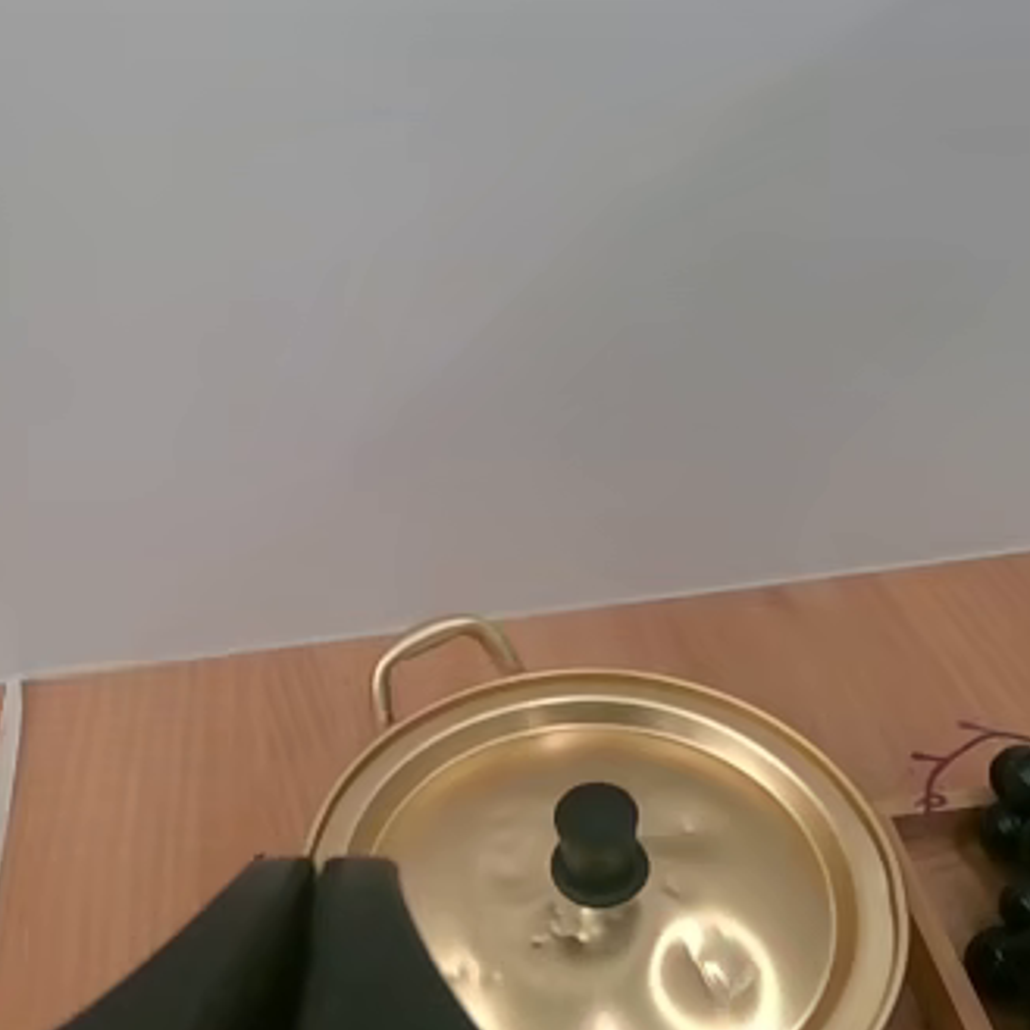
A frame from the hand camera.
### Please work out how wide the black knob is.
roughly 0.9 inches

### Locate a gold pot with one point.
column 618, row 909

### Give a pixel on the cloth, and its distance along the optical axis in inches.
not found

